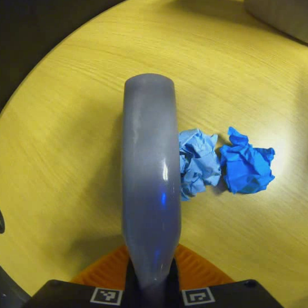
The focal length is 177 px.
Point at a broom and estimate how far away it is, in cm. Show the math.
Pixel: (151, 166)
Opposite edges: (122, 218), (180, 217)
Size in pixels = √((180 − 122)² + (218 − 217)²) = 58 px
Actual size ≈ 3.5 cm
Depth = focal length × actual size ÷ size in pixels = 177 × 3.5 ÷ 58 = 10.7 cm
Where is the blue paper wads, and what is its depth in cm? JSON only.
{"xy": [226, 159], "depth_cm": 12.4}
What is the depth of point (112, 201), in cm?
15.4
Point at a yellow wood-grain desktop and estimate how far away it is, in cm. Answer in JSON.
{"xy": [63, 128], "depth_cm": 17.4}
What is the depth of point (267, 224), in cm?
12.5
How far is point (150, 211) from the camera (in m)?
0.099
